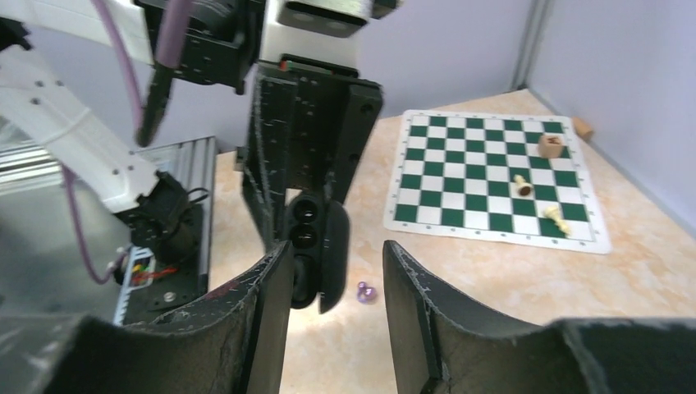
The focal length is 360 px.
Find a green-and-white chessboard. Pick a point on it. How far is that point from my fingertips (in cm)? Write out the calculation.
Where the fingertips would meet: at (338, 248), depth ≈ 14.9 cm
Green-and-white chessboard: at (464, 152), depth ≈ 67.5 cm
Forward = object depth − fingertip depth = 67.5 − 14.9 = 52.6 cm
Right of the fingertips ≈ 22.6 cm
Down from the fingertips ≈ -11.0 cm
Distance = √(forward² + right² + down²) = √(52.6² + 22.6² + (-11.0)²) = 58.3 cm
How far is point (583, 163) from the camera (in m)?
0.626
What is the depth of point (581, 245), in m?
0.516
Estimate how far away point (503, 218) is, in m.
0.561
